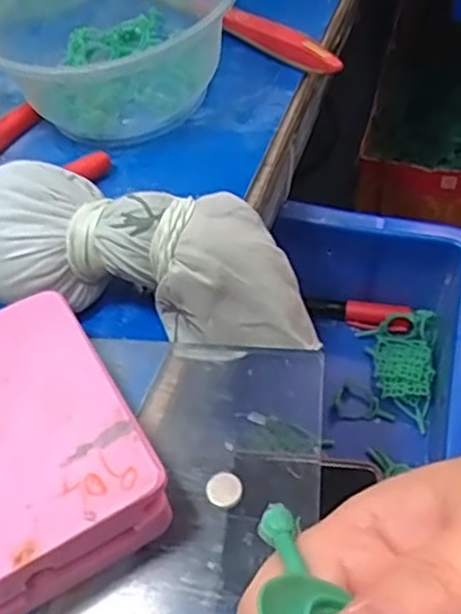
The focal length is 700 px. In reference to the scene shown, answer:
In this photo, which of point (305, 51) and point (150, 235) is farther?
point (305, 51)

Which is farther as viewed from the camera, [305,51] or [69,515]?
[305,51]

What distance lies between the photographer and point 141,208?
25.9cm

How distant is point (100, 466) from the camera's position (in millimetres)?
210

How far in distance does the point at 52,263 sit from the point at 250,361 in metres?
0.09

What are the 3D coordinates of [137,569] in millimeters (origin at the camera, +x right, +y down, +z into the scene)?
(-30, 84, 224)

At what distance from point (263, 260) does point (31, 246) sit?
0.09 meters

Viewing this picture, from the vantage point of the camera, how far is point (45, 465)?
0.21m

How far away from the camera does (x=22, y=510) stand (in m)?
0.20

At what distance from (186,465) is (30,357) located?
0.217 feet

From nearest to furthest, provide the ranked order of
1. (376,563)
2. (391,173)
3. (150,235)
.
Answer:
(376,563)
(150,235)
(391,173)

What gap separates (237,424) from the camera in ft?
0.82

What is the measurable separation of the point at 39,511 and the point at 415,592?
0.364 feet

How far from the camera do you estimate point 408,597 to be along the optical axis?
0.14m

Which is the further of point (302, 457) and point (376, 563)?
point (302, 457)

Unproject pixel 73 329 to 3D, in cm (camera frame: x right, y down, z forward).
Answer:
(-5.6, 0.8, 24.5)

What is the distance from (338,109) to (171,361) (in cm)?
79.0

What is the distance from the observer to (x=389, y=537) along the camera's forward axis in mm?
170

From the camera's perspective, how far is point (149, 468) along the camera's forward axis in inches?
8.22

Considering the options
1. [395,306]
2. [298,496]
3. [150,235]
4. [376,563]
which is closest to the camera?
[376,563]

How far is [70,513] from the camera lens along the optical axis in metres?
0.20

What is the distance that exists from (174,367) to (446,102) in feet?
1.81

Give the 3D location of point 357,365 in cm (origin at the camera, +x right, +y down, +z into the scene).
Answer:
(7.6, 3.5, 42.4)
